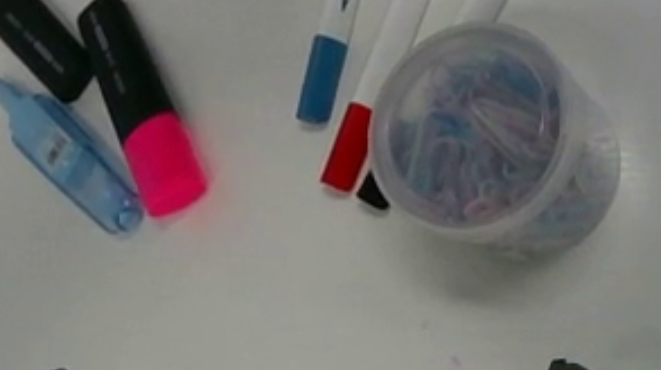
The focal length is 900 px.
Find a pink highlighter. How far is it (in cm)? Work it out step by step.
Location: (168, 174)
Endpoints: (110, 115), (165, 92)
Size in pixels = √((165 - 110)² + (115 - 92)²) = 60 px
Physical size ≈ 2.4 cm
Distance = focal length × physical size / size in pixels = 900 × 2.4 / 60 = 36.0 cm
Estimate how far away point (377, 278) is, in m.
0.30
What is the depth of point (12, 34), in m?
0.40
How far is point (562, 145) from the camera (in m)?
0.23
